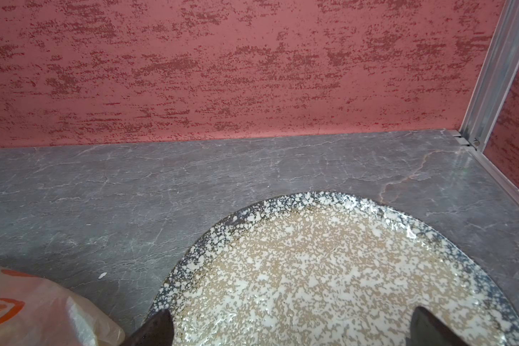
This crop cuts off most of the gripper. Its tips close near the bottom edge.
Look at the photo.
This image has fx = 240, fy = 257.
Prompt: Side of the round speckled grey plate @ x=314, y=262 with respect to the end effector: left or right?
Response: right

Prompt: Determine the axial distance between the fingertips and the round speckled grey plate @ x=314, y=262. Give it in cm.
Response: 11 centimetres

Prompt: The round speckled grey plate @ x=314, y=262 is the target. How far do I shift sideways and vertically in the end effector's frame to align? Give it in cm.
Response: right: 2 centimetres and down: 8 centimetres

